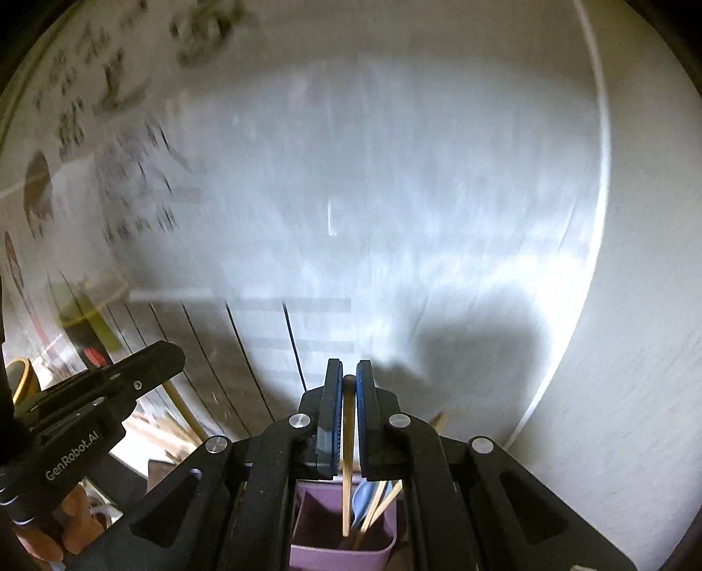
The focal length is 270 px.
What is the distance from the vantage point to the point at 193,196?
0.125 meters

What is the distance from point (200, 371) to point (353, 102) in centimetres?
22.7

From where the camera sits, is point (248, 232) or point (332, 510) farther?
point (332, 510)

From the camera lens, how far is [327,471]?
0.199 ft

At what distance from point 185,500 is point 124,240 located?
0.188 metres

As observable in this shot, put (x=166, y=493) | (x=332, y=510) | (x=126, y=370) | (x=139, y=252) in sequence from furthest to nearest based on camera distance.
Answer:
(x=332, y=510), (x=139, y=252), (x=126, y=370), (x=166, y=493)

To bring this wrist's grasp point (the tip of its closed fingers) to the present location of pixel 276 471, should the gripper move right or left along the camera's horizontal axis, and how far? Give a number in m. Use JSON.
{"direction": "left", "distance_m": 0.018}

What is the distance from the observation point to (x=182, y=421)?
0.894 feet

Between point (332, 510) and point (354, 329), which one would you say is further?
point (332, 510)

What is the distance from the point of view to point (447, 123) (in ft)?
0.308

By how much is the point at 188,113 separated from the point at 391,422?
16.9 centimetres

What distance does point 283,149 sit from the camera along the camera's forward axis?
10.9 cm

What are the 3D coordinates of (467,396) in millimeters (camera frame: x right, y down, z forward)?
(86, 72, 176)

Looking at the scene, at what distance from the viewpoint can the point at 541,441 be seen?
15.1 centimetres

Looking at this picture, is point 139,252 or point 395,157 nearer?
point 395,157

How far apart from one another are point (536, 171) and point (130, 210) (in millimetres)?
244

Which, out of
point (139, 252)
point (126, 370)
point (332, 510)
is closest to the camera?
point (126, 370)

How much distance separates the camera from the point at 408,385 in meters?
0.176

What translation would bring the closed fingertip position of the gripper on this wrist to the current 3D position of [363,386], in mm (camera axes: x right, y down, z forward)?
(4, -4, -35)

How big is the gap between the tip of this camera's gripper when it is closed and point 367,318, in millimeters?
34

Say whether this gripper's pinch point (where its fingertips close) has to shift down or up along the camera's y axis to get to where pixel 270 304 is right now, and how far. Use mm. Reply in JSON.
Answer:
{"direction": "up", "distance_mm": 32}

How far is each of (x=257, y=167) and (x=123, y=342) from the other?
24.8 cm

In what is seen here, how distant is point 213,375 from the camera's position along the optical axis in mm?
203

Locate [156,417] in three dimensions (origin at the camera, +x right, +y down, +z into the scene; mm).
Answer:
(-285, 177, 295)

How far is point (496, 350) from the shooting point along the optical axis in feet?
0.496

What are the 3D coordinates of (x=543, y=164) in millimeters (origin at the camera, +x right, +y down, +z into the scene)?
(93, -64, 93)

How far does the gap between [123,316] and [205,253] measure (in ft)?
0.476
